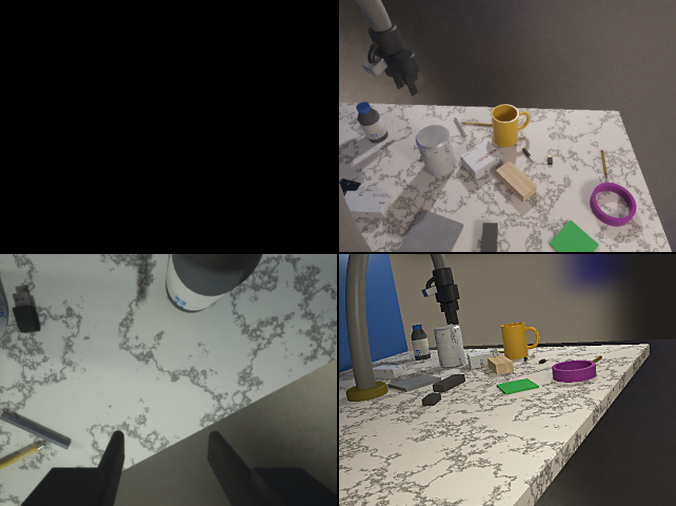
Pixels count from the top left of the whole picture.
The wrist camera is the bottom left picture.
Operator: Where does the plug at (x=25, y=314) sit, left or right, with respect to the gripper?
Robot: left
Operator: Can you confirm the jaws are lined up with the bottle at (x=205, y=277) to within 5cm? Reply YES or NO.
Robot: NO
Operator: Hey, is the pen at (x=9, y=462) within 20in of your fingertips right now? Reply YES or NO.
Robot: YES
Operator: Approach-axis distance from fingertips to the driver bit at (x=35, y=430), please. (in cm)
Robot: about 9.3cm
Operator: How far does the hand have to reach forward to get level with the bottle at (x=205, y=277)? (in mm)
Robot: about 8mm
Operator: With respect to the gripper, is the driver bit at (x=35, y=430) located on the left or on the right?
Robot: left
